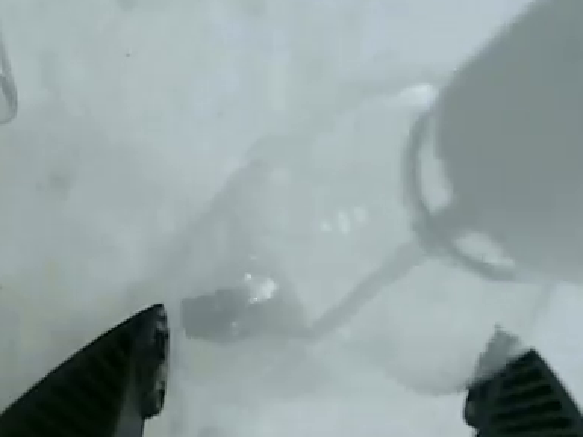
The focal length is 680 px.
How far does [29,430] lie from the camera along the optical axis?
0.10m

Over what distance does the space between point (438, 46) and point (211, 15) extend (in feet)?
0.26

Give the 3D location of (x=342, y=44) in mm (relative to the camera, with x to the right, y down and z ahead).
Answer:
(17, -57, 231)

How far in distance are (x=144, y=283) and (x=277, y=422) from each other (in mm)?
51

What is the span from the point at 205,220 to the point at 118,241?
26 mm

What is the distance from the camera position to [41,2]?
197 mm

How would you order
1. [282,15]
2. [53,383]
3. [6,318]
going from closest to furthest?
[53,383], [6,318], [282,15]

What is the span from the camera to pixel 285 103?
0.21 meters

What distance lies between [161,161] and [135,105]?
19mm

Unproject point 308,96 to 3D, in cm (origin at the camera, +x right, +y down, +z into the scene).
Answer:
(0.5, -3.9, 21.9)

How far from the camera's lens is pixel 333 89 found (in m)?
0.22

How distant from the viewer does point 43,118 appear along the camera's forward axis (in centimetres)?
18.9

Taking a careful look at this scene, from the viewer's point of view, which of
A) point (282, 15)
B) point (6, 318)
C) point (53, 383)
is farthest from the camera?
point (282, 15)

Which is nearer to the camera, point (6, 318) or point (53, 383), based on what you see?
point (53, 383)

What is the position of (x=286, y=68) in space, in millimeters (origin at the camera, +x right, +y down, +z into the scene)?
(-2, -47, 220)

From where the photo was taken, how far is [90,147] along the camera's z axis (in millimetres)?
191

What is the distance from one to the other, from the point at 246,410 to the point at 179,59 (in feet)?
0.35

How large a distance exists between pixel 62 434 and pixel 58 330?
75 mm

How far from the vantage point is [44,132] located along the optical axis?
0.19 metres

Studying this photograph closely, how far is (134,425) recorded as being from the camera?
4.56 inches

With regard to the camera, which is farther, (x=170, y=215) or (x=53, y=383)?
(x=170, y=215)

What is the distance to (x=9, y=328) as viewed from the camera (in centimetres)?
16.2
